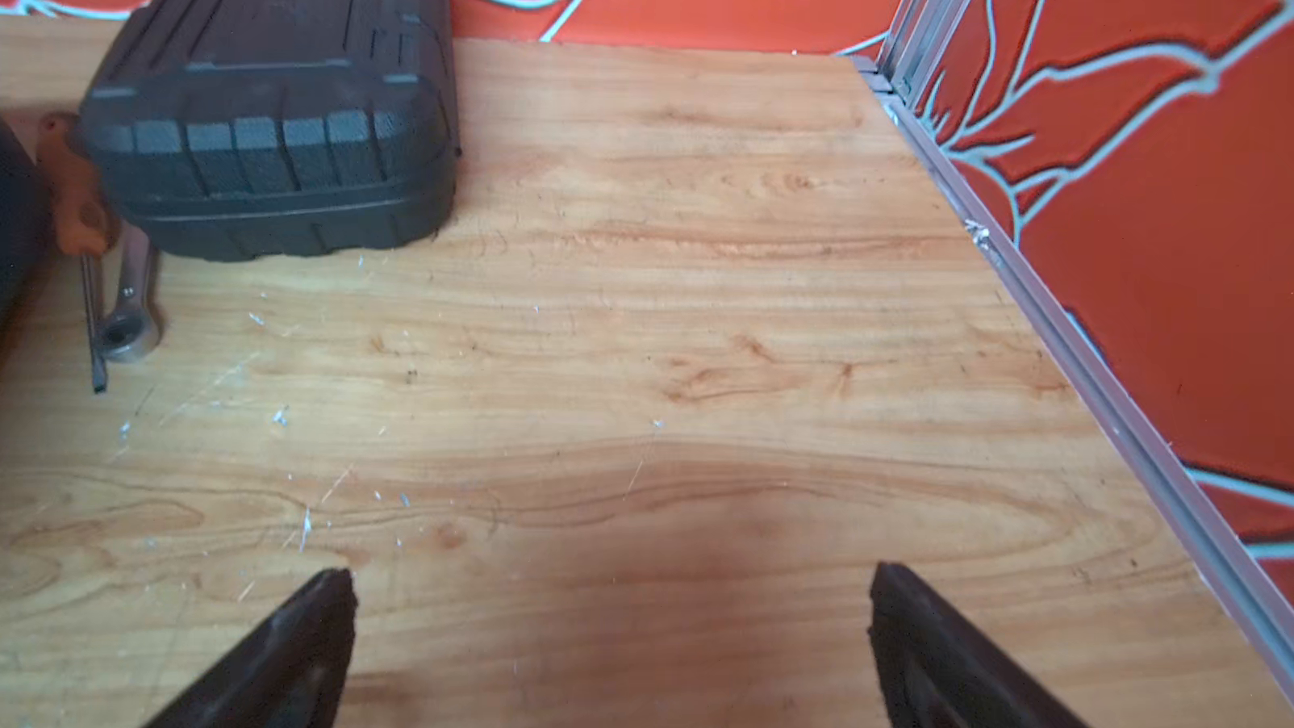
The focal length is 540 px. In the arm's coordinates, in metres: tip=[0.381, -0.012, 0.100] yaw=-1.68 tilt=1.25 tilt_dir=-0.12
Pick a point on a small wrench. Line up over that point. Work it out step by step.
Small wrench: pixel (131, 332)
Spot straight below the gripper: (599, 704)
Gap right in the picture ≈ -0.190 m
Gap up in the picture ≈ 0.107 m
Picture right, in the arm's axes = (cos(yaw), sin(yaw)) = (cos(-1.68), sin(-1.68)) = (-0.109, -0.994)
Picture up, in the arm's axes = (-sin(yaw), cos(yaw)) = (0.994, -0.109)
Move = gap right × picture right + gap up × picture up = -0.190 × (-0.109, -0.994) + 0.107 × (0.994, -0.109) = (0.127, 0.177) m
Goal = tip + move = (0.381, -0.012) + (0.127, 0.177) = (0.508, 0.165) m
Distance to move = √(0.127² + 0.177²) = 0.218 m
Lined up already (within 0.02 m)? 0.218 ≥ 0.02, so no
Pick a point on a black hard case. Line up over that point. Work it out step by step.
Black hard case: pixel (271, 103)
Spot straight below the gripper: (599, 704)
Gap right in the picture ≈ -0.134 m
Gap up in the picture ≈ 0.162 m
Picture right, in the arm's axes = (cos(yaw), sin(yaw)) = (cos(-1.68), sin(-1.68)) = (-0.109, -0.994)
Picture up, in the arm's axes = (-sin(yaw), cos(yaw)) = (0.994, -0.109)
Move = gap right × picture right + gap up × picture up = -0.134 × (-0.109, -0.994) + 0.162 × (0.994, -0.109) = (0.176, 0.116) m
Goal = tip + move = (0.381, -0.012) + (0.176, 0.116) = (0.557, 0.104) m
Distance to move = √(0.176² + 0.116²) = 0.211 m
Lined up already (within 0.02 m)? 0.211 ≥ 0.02, so no
